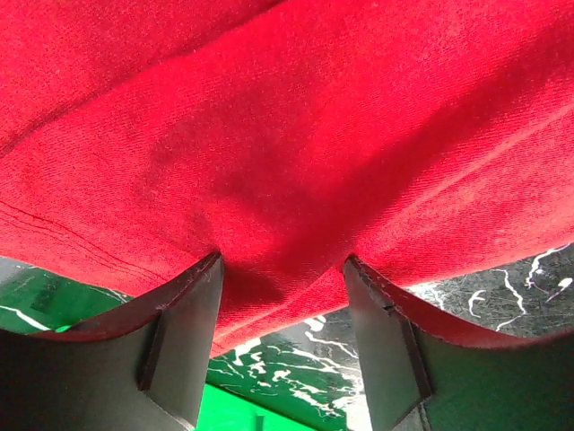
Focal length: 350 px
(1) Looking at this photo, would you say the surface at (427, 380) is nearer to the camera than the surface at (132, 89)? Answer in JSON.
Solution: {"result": true}
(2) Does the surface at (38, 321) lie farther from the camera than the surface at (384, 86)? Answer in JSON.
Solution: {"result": true}
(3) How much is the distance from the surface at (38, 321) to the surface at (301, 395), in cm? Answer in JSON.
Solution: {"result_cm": 19.7}
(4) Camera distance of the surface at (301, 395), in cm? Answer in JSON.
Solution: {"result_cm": 28.5}
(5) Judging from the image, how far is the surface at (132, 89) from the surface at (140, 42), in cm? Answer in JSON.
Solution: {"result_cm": 1.3}
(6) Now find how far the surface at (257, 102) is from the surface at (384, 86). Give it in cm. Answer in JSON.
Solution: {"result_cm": 3.5}
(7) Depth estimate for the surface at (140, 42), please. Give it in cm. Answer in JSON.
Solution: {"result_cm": 8.7}
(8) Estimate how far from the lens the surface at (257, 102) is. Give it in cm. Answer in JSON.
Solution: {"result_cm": 9.6}
